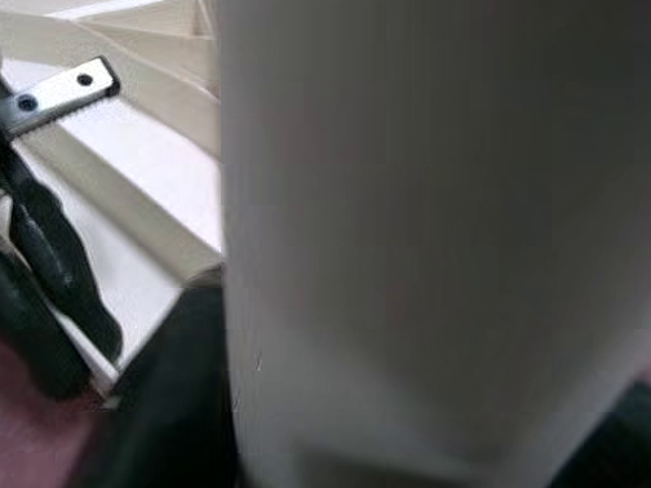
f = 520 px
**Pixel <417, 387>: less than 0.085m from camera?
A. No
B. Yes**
B. Yes

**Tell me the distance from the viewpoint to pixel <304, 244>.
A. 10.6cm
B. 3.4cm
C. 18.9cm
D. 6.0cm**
D. 6.0cm

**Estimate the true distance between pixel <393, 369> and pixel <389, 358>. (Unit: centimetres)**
0.2cm

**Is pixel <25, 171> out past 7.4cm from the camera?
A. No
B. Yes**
B. Yes

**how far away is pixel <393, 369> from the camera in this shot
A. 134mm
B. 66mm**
B. 66mm

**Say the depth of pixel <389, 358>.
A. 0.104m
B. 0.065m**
B. 0.065m

